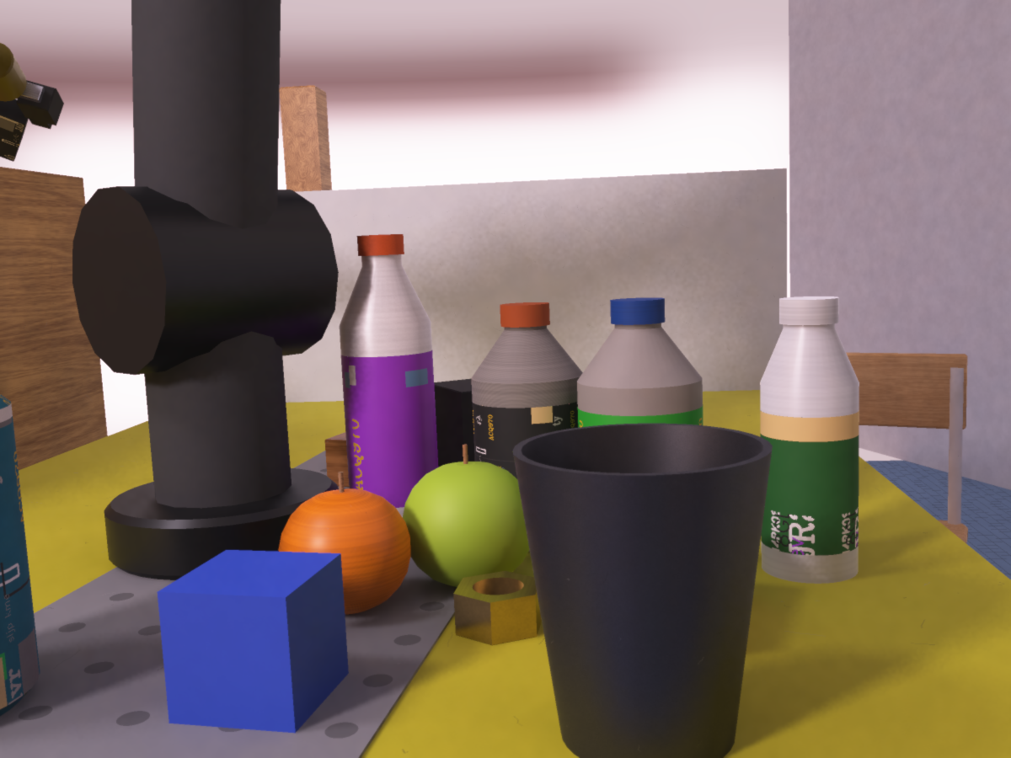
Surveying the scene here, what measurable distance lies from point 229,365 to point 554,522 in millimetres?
305

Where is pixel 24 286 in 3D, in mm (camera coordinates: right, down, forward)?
(-542, -104, 1111)

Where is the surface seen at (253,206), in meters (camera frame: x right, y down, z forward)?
(-0.145, -0.099, 0.566)

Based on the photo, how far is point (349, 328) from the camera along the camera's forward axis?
0.628 metres

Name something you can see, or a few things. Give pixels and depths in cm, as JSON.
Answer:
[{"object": "block", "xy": [254, 639], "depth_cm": 36.9}]

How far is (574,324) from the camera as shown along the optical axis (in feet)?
3.899

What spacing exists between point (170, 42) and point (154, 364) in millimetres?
174

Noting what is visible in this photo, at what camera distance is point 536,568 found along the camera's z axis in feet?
1.133

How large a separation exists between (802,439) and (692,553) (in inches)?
8.37

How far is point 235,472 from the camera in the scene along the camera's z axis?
1.892 ft

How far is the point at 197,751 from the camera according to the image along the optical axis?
0.360m

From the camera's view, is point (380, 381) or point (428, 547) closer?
point (428, 547)

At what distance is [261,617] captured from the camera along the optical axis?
0.367m

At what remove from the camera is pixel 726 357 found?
1.176m

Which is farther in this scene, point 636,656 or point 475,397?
point 475,397

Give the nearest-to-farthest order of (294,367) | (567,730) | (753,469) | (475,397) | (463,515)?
(753,469), (567,730), (463,515), (475,397), (294,367)

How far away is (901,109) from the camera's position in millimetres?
4755

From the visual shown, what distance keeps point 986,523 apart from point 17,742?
13.204ft
